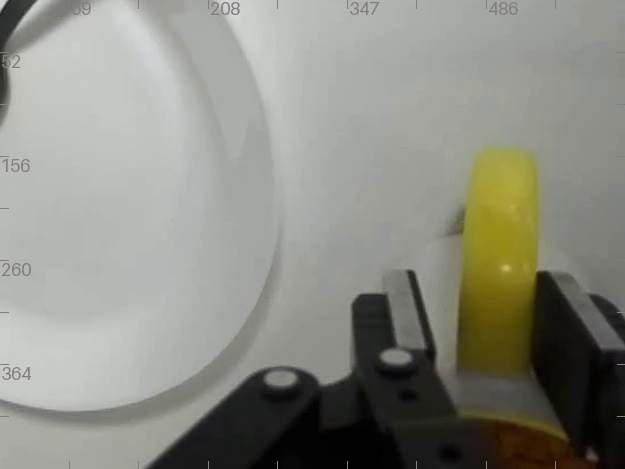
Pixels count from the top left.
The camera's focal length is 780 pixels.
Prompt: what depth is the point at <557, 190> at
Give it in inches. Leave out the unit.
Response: 9.0

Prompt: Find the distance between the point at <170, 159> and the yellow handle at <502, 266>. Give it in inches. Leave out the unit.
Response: 5.1

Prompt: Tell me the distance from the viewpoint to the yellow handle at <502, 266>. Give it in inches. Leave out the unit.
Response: 6.2

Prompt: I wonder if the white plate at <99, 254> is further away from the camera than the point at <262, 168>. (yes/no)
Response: Yes.

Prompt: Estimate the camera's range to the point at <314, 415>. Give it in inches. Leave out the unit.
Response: 4.5

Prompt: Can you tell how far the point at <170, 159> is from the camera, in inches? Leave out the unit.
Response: 9.8

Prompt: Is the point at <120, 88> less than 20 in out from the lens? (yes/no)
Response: Yes.

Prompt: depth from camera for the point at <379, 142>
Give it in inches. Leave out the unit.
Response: 9.3

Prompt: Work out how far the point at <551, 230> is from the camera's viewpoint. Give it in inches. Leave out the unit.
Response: 9.2

